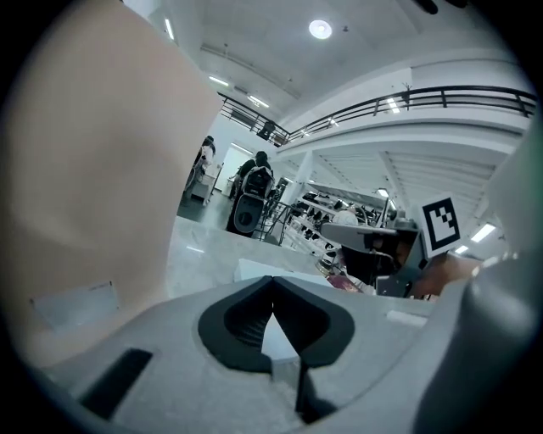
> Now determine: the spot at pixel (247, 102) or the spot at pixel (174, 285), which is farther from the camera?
The spot at pixel (247, 102) is more distant.
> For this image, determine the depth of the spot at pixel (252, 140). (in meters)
4.41 m or so.
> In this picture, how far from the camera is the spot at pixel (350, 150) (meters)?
The depth is 2.01 m.
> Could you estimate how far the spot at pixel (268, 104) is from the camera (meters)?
Looks like 6.11 m.
